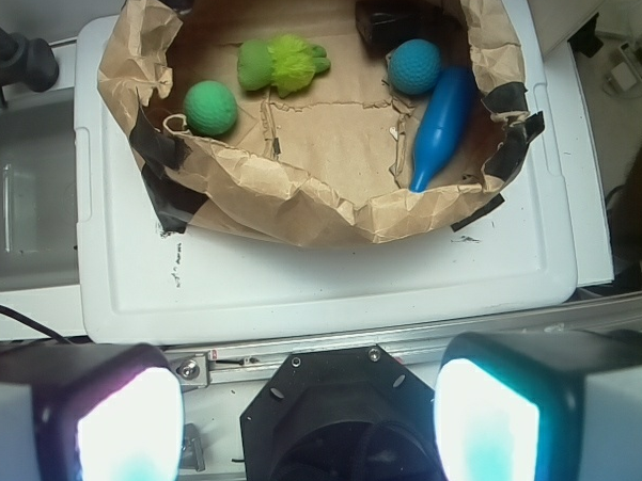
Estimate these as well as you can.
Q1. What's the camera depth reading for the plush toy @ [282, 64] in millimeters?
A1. 267 mm

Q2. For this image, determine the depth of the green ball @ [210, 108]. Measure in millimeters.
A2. 267 mm

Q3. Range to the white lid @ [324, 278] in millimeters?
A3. 281 mm

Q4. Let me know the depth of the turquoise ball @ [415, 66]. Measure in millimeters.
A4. 271 mm

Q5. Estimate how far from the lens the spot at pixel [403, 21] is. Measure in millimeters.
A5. 264 mm

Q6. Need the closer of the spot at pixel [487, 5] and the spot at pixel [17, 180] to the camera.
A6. the spot at pixel [487, 5]

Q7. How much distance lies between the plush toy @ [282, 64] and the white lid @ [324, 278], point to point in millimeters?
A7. 170 mm

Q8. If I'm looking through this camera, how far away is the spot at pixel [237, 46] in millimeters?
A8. 292 mm

